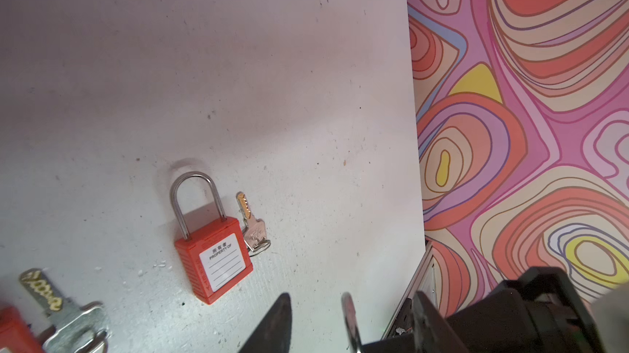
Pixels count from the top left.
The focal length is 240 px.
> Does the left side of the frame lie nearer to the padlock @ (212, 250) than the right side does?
Yes.
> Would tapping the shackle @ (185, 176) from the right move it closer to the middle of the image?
No.
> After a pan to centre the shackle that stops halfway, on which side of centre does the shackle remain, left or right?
Left.
